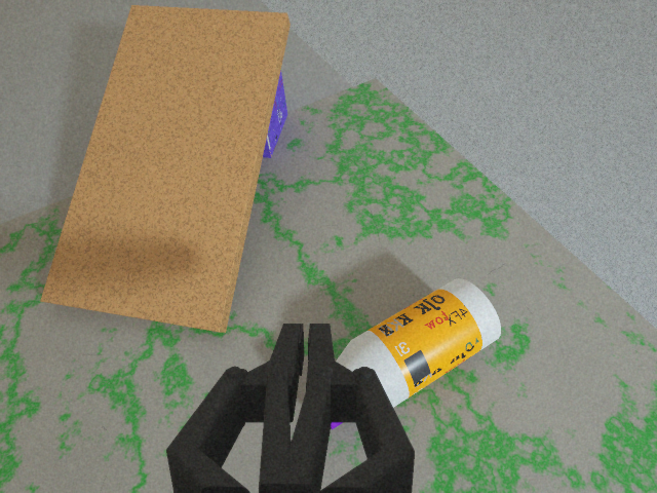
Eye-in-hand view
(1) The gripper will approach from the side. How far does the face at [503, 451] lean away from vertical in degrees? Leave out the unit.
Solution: 90
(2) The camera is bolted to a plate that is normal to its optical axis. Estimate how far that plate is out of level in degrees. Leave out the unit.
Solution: 35
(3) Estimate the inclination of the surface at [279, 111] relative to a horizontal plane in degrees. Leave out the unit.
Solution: 90
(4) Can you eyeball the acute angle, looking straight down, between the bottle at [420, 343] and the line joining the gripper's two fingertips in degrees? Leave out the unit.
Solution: 31
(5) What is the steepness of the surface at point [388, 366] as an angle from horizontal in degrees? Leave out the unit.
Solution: 17
